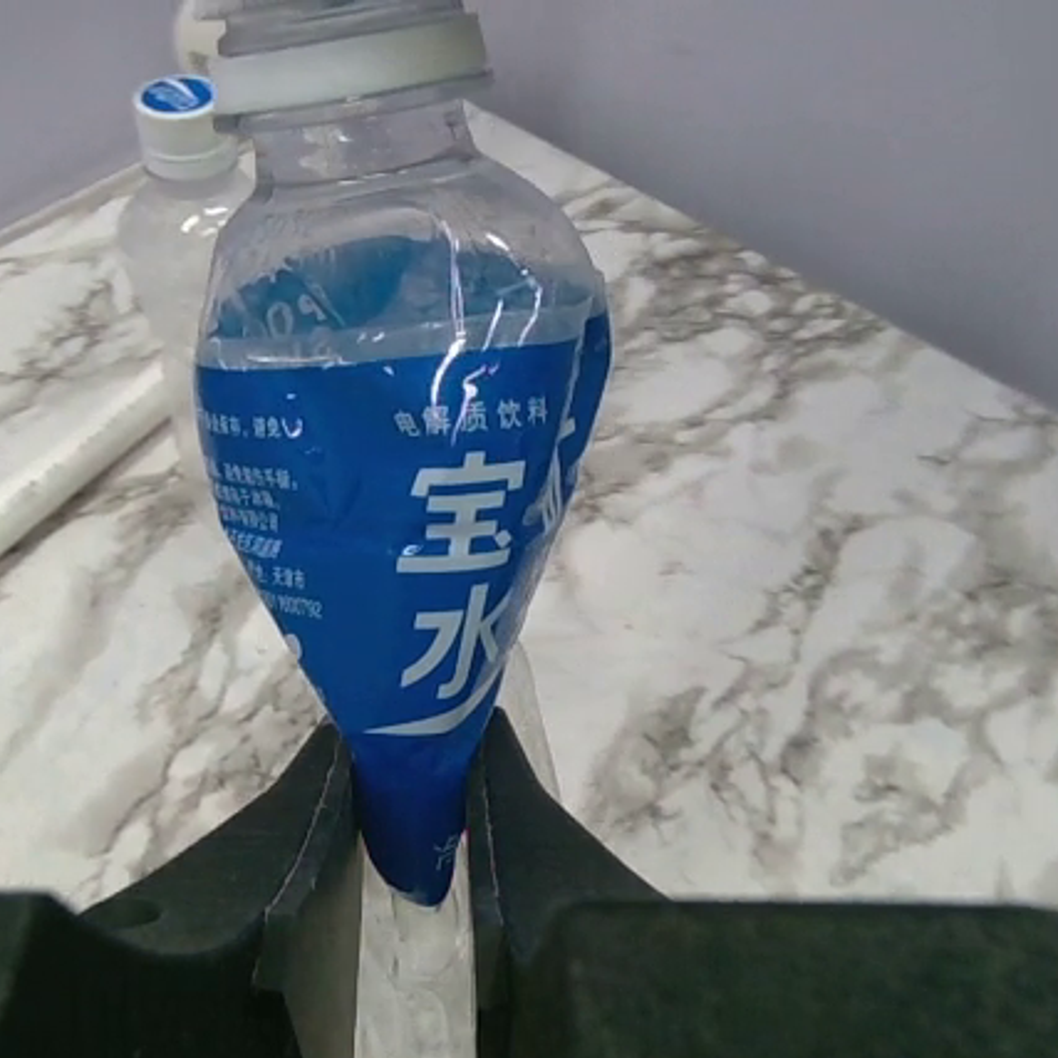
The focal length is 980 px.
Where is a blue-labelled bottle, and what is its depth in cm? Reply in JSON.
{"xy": [402, 348], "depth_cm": 10.0}
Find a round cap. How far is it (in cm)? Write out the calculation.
Pixel: (442, 50)
Opposite edges: (220, 88), (481, 43)
Size in the image = √((481 - 220)² + (88 - 43)²) = 265 px
Real size ≈ 2.7 cm
Distance from the camera = focal length · real size / size in the image = 980 · 2.7 / 265 = 10.0 cm
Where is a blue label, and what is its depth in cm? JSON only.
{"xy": [392, 494], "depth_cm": 10.3}
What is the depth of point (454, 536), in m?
0.10
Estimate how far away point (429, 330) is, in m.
0.10
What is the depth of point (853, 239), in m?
0.62
